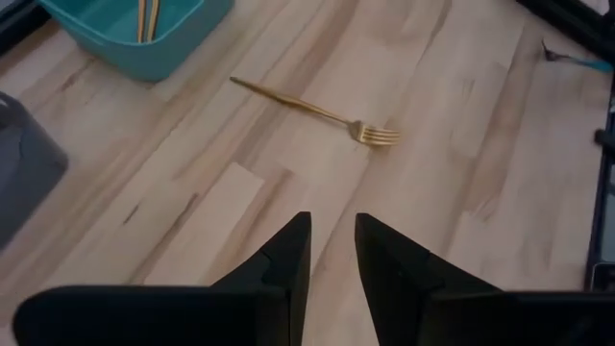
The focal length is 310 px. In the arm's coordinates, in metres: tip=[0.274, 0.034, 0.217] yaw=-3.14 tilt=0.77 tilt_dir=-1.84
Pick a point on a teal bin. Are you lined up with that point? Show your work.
Teal bin: at (137, 56)
Spot straight below the gripper: (263, 277)
Gap right in the image ≈ -0.136 m
Gap up in the image ≈ 0.185 m
Image right, in the arm's axes = (cos(yaw), sin(yaw)) = (cos(-3.14), sin(-3.14)) = (-1.000, -0.002)
Image up, in the arm's axes = (-sin(yaw), cos(yaw)) = (0.002, -1.000)
Move = gap right × image right + gap up × image up = -0.136 × (-1.000, -0.002) + 0.185 × (0.002, -1.000) = (0.136, -0.185) m
Goal = tip + move = (0.274, 0.034) + (0.136, -0.185) = (0.410, -0.151) m
Distance to move = √(0.136² + (-0.185)²) = 0.230 m
Lined up (within 0.02 m)? 0.230 ≥ 0.02, so no
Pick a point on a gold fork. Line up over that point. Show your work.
Gold fork: at (372, 135)
Spot straight below the gripper: (263, 277)
Gap right in the image ≈ 0.122 m
Gap up in the image ≈ 0.169 m
Image right, in the arm's axes = (cos(yaw), sin(yaw)) = (cos(-3.14), sin(-3.14)) = (-1.000, -0.002)
Image up, in the arm's axes = (-sin(yaw), cos(yaw)) = (0.002, -1.000)
Move = gap right × image right + gap up × image up = 0.122 × (-1.000, -0.002) + 0.169 × (0.002, -1.000) = (-0.122, -0.169) m
Goal = tip + move = (0.274, 0.034) + (-0.122, -0.169) = (0.152, -0.135) m
Distance to move = √((-0.122)² + (-0.169)²) = 0.208 m
Already lined up (within 0.02 m)? 0.208 ≥ 0.02, so no
